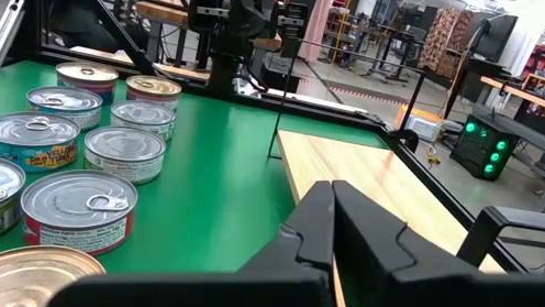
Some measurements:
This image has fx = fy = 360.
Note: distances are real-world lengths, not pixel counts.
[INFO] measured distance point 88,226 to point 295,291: 0.282 meters
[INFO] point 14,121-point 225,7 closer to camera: point 14,121
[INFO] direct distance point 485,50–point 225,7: 3.873 meters
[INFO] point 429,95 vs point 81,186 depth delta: 4.201 meters
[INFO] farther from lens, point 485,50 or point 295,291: point 485,50
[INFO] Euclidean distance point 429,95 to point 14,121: 4.792 meters
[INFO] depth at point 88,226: 0.277 meters
